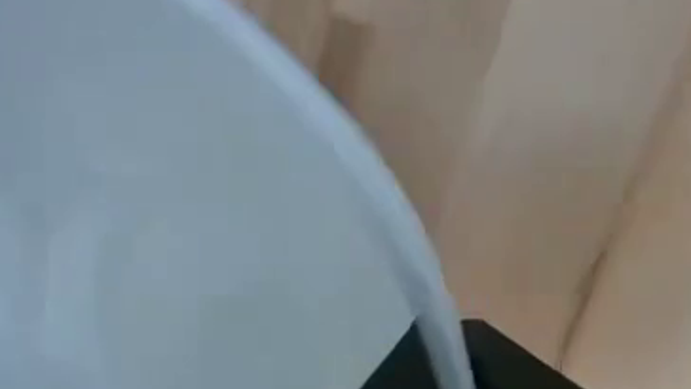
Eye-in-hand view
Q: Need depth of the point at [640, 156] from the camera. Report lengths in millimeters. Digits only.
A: 139
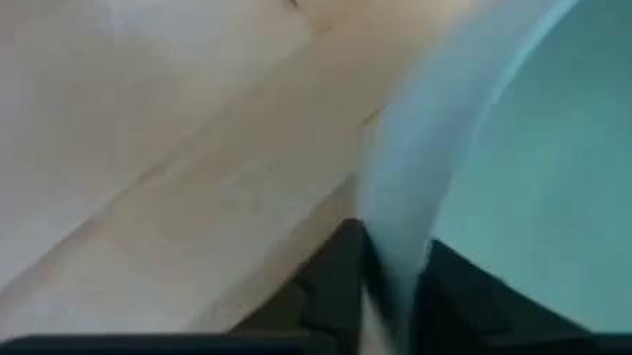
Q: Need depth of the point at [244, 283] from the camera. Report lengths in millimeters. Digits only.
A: 153
